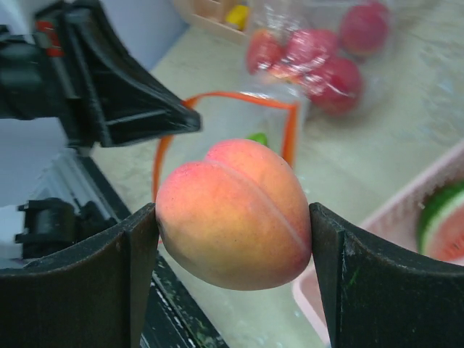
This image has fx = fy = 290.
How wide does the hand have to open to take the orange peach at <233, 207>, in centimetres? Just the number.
6.7
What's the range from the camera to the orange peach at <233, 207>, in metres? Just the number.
0.113
